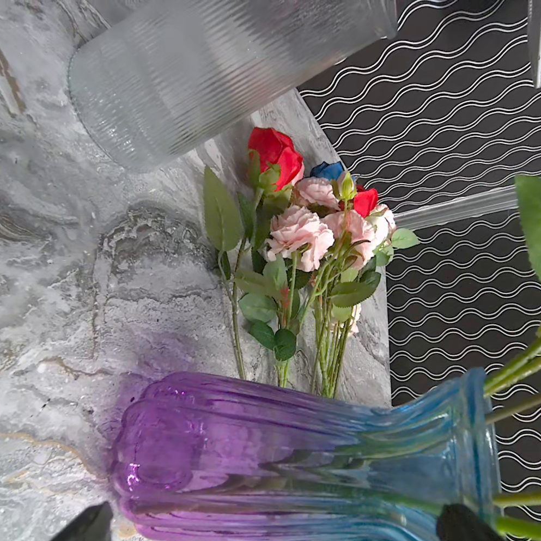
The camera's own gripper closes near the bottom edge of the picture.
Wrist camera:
axial distance tip to the purple-blue vase: 2.6 in
the purple-blue vase side relative to gripper (left/right): Right
